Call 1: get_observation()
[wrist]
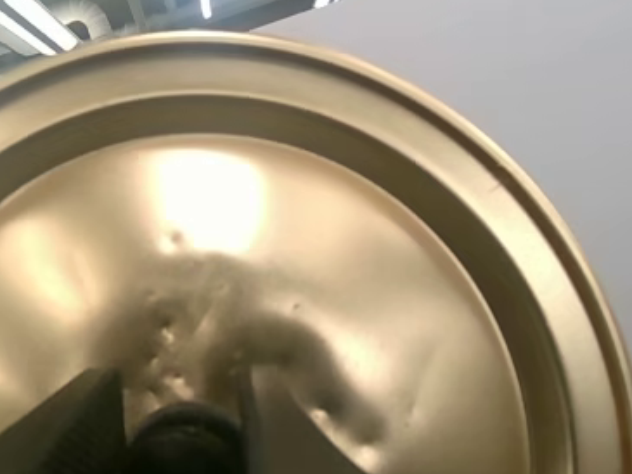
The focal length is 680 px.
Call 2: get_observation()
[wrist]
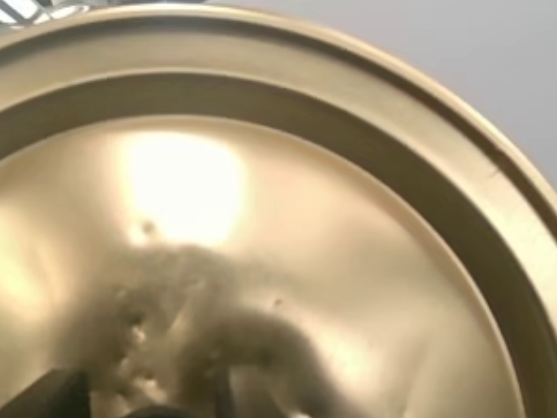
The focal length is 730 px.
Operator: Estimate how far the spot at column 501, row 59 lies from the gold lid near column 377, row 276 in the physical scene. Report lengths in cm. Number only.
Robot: 41.0
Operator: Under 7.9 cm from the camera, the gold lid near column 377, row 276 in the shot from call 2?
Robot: No
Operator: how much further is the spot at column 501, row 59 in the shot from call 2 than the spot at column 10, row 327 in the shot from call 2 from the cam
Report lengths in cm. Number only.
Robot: 37.6
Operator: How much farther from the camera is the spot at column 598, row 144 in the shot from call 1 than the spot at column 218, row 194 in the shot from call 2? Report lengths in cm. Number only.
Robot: 38.5
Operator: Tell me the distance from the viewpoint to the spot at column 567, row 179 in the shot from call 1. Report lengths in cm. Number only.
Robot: 53.5
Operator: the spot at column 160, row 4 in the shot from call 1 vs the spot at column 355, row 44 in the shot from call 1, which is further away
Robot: spot at column 160, row 4 in the shot from call 1
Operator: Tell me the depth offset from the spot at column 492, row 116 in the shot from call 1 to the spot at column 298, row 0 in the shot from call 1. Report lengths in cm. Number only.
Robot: 419.3
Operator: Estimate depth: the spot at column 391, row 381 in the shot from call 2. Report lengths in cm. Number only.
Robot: 14.5
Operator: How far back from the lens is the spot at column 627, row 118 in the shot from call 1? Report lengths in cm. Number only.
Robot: 53.5
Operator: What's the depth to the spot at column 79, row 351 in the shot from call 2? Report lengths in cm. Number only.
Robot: 14.1
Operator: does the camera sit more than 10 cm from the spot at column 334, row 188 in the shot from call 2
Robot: Yes
